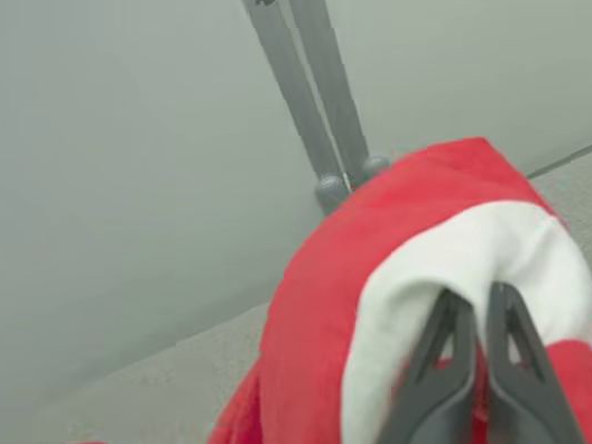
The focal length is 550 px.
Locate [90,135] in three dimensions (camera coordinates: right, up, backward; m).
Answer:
(-0.201, 0.087, -0.644)

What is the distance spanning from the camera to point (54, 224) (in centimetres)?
69.0

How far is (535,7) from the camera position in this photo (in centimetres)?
68.6

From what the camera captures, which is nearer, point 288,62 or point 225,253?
point 288,62

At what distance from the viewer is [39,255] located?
705 millimetres

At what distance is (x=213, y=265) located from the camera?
79.0 cm

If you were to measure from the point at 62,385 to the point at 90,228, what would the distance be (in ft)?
0.84

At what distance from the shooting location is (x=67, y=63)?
1.966 feet

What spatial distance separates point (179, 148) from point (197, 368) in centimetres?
31.2

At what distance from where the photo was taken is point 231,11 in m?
0.61

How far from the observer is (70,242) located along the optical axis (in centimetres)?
70.8

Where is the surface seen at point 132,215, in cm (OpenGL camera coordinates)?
(-18.0, 0.5, -71.1)

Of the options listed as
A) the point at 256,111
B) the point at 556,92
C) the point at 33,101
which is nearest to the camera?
the point at 33,101

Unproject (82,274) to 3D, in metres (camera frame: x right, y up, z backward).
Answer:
(-0.244, -0.064, -0.738)

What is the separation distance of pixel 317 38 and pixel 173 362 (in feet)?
1.28

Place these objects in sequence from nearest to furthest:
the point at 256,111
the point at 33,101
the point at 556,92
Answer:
the point at 33,101 < the point at 256,111 < the point at 556,92

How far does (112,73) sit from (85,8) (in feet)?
0.21

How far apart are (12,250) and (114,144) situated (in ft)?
0.54

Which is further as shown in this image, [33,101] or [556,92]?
[556,92]

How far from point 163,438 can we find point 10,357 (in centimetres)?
45.4

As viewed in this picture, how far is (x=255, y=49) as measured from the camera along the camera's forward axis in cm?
63.7

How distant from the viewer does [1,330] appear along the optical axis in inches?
29.49
